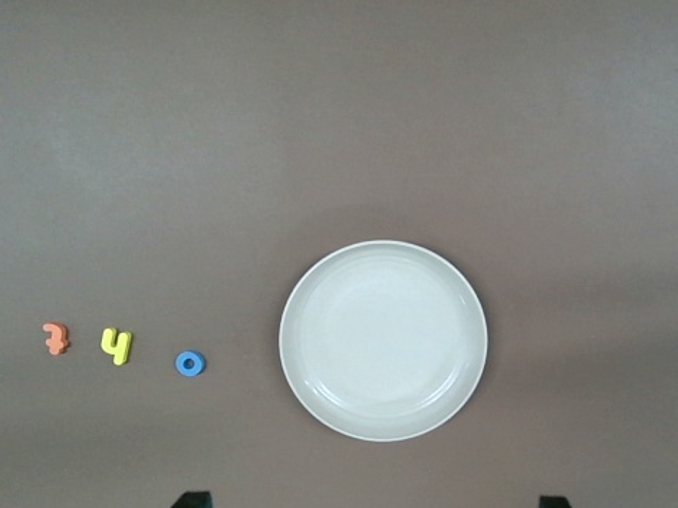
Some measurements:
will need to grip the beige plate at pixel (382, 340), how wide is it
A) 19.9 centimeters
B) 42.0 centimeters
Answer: A)
